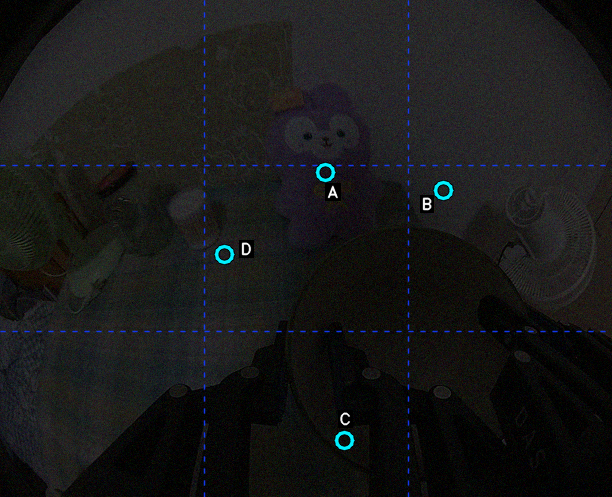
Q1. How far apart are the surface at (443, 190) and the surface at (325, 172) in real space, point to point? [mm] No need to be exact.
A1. 325 mm

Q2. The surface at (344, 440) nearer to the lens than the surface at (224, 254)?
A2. yep

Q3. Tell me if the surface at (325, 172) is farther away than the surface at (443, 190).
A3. nope

